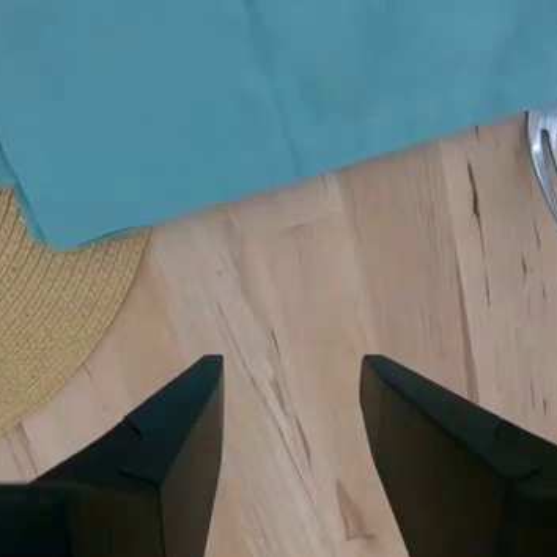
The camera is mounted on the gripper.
Relative to where the jaws point in the wrist view, the light-blue cloth napkin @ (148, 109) is 5.0 cm up.
Relative to the gripper, the light-blue cloth napkin is on the left.
The axial distance from the jaws to the light-blue cloth napkin is 12.0 cm.
